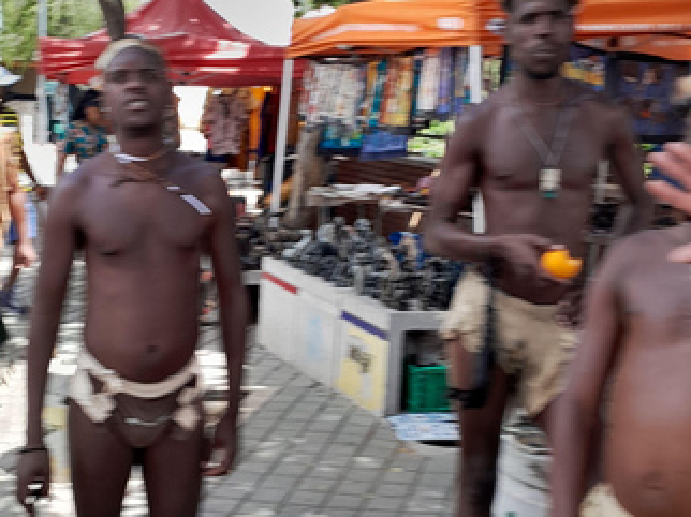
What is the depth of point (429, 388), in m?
5.680
